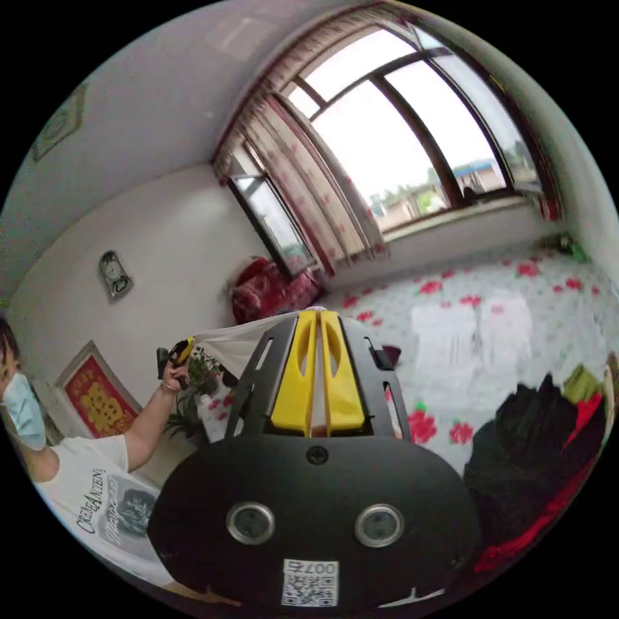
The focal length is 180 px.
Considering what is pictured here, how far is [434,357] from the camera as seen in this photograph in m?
0.829

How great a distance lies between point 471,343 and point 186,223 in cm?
321.3

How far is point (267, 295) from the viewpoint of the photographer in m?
2.207

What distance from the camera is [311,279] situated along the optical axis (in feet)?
8.590

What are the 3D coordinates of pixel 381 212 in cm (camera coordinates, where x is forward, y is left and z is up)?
(191.5, -86.0, 126.8)

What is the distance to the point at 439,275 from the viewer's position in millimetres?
1485

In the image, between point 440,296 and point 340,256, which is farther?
point 340,256

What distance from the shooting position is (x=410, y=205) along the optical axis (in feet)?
5.626

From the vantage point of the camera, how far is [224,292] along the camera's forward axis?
2308mm

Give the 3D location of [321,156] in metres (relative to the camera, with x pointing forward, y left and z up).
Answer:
(1.596, -0.120, 1.818)

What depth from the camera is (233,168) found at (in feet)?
6.809

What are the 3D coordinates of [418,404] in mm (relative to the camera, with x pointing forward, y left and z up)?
(675, -479, -392)

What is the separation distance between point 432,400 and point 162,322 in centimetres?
263.8

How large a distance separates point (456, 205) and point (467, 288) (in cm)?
111.6

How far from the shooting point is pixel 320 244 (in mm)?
2284

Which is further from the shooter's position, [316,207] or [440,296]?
[316,207]

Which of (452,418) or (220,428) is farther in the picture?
(220,428)

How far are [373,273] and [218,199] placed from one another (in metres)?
2.557

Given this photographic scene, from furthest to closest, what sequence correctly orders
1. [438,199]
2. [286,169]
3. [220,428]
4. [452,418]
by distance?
[286,169] > [438,199] > [220,428] > [452,418]

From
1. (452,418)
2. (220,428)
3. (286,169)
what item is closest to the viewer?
(452,418)

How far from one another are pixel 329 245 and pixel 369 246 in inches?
21.57

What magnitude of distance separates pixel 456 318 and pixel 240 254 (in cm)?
265.6

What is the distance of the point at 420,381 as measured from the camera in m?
0.767
